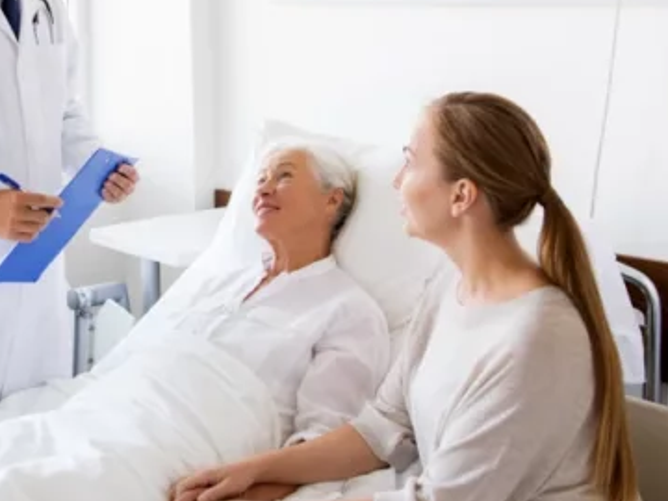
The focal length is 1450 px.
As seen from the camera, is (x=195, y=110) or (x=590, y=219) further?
(x=195, y=110)

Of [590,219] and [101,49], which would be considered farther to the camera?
[101,49]

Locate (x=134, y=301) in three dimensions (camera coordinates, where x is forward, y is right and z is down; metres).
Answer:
(4.08, -0.56, 0.15)

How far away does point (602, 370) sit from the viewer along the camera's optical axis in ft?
6.71

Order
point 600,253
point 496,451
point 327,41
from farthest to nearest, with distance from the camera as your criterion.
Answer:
point 327,41
point 600,253
point 496,451

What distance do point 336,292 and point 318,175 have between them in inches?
9.5

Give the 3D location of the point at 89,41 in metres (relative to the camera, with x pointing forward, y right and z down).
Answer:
(3.97, -0.68, -0.58)

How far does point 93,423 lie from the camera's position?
2.39m

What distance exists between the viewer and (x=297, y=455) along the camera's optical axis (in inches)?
89.7

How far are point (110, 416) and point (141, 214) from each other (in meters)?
1.55

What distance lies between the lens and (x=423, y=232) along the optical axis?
216 cm

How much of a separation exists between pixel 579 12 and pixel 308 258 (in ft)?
2.40

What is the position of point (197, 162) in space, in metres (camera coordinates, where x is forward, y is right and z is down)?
(3.72, -0.35, -0.23)

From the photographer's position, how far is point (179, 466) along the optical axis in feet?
7.41

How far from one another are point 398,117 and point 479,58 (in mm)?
262

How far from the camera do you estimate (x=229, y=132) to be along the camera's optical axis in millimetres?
3747

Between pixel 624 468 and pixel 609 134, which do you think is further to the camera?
pixel 609 134

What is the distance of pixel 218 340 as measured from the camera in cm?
260

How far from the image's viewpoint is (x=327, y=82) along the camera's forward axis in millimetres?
3445

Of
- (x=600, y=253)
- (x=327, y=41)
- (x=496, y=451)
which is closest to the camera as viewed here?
(x=496, y=451)

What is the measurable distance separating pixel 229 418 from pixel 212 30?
1581 millimetres

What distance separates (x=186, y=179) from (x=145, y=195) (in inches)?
7.2

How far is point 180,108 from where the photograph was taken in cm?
373
